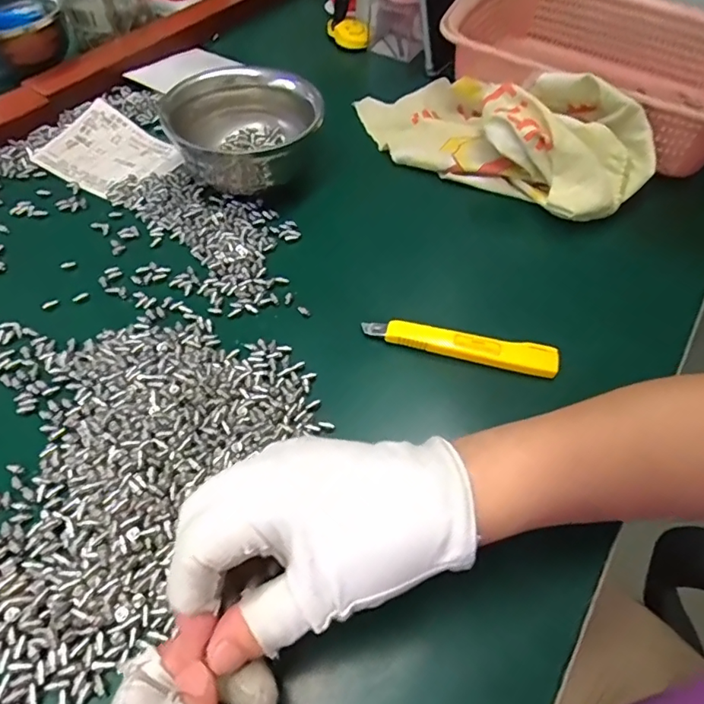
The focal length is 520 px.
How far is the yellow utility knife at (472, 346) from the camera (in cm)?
34.9
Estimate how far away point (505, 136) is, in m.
0.418
